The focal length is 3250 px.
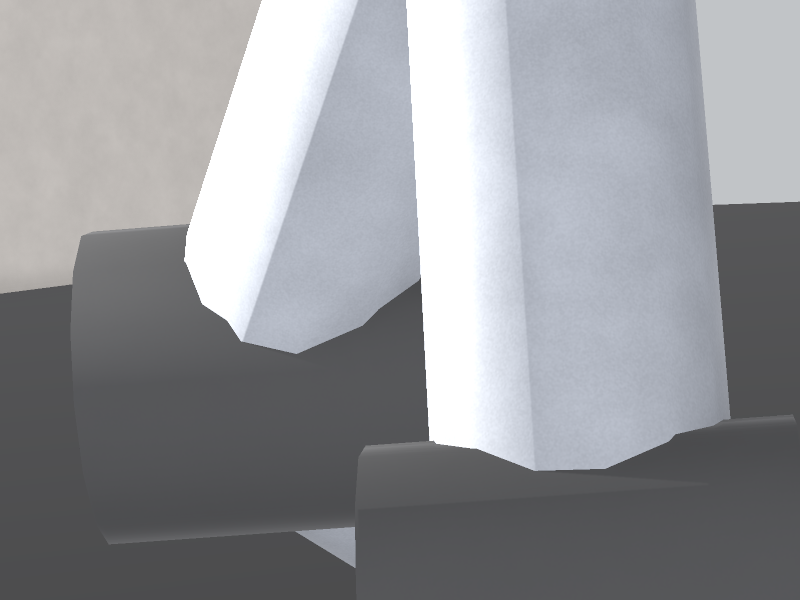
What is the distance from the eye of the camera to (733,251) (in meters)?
4.544

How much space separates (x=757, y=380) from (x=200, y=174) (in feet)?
8.493

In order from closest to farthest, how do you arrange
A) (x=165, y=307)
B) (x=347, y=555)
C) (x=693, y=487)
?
(x=693, y=487) < (x=165, y=307) < (x=347, y=555)

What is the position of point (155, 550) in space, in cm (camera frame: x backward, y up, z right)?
(-201.8, -15.6, -15.2)

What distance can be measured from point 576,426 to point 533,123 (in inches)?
3.01

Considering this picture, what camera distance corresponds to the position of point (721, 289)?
12.592 feet

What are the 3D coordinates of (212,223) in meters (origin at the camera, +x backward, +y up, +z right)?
(-0.935, 0.022, -0.054)

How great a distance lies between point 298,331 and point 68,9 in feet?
13.757

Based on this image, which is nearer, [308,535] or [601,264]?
[601,264]

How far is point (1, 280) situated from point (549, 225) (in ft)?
13.966

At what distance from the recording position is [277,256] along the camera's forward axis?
92.0 cm

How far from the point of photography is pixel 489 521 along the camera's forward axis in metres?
0.741

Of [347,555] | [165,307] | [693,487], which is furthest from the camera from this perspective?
[347,555]

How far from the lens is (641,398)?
0.758 metres

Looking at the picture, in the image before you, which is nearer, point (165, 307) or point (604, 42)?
point (604, 42)

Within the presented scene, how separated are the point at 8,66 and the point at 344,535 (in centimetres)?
406.2

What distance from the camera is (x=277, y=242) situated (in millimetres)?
918

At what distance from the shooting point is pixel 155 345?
938 millimetres

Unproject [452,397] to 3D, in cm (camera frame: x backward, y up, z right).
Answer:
(-77.5, -2.3, 1.3)

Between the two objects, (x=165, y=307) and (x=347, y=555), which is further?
(x=347, y=555)

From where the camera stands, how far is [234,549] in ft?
6.543

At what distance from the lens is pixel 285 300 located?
36.47 inches

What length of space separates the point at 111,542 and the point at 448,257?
9.10 inches
